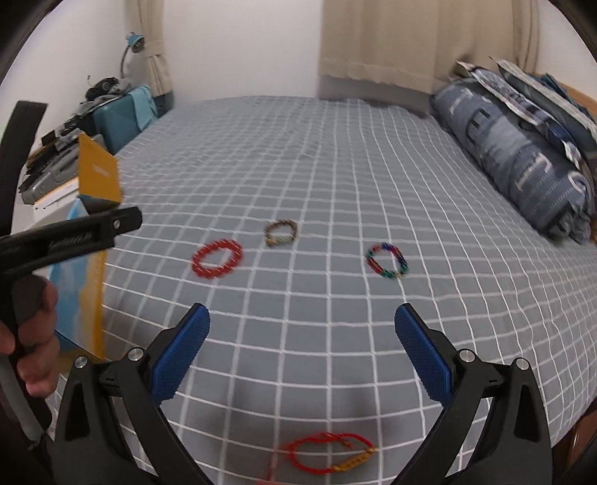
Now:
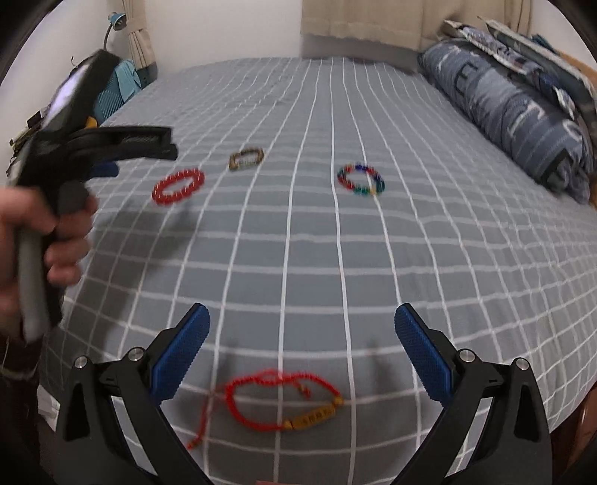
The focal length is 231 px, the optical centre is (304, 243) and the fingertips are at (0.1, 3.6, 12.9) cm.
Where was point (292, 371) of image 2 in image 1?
[338, 432]
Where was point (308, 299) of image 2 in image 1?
[347, 377]
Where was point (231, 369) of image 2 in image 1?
[291, 432]
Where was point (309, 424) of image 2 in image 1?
[351, 466]
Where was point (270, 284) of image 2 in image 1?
[317, 366]
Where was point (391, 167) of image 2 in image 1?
[412, 243]
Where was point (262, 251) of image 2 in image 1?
[307, 337]
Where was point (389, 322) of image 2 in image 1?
[410, 390]
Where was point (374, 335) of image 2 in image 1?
[398, 400]
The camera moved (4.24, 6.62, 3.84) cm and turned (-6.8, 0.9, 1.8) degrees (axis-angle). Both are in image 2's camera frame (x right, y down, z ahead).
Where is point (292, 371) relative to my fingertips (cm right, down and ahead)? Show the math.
Match in image 1: (338, 432)
Lens distortion: too large to triangulate
Depth by eye ≈ 14.3 cm
Right of the camera ≈ -0.8 cm
Down from the camera ≈ 9.0 cm
From the fingertips = (right, down, depth) - fingertips = (-0.8, 9.0, 14.3) - (0.1, 3.6, 12.9) = (-0.9, 5.4, 1.4) cm
Would the fingertips close on that exact spot? no
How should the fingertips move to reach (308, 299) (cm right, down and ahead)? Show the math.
Match in image 1: (347, 377)
Lens distortion: too large to triangulate
Depth by eye ≈ 18.1 cm
Right of the camera = (x - centre x) * depth / focal length = (308 - 304) * 18.1 / 231 = 0.3 cm
Down from the camera = (y - centre y) * depth / focal length = (299 - 243) * 18.1 / 231 = 4.4 cm
From the fingertips = (right, down, depth) - fingertips = (0.3, 4.4, 18.1) - (0.1, 3.6, 12.9) = (0.2, 0.8, 5.2) cm
Would the fingertips close on that exact spot? no
